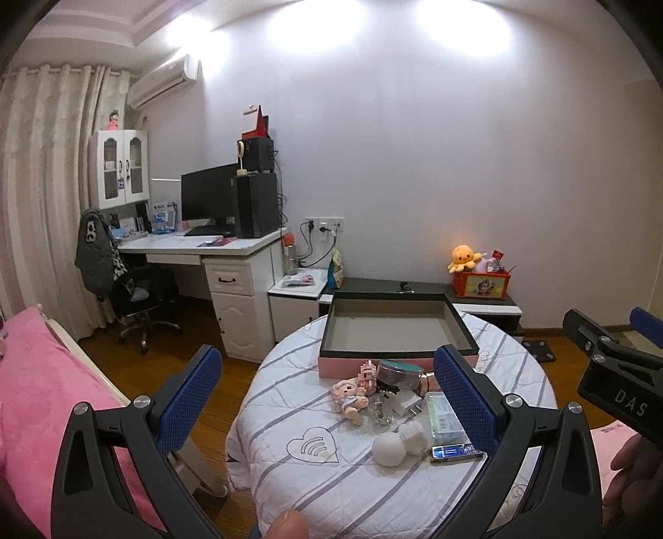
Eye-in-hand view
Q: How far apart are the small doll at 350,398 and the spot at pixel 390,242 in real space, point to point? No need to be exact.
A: The segment joining the small doll at 350,398 and the spot at pixel 390,242 has a length of 1.3 m.
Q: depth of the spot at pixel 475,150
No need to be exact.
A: Relative to the camera, the spot at pixel 475,150 sits at a depth of 1.2 m.
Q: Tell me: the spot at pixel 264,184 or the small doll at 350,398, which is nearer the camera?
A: Of the two, the spot at pixel 264,184 and the small doll at 350,398, the one nearest the camera is the small doll at 350,398.
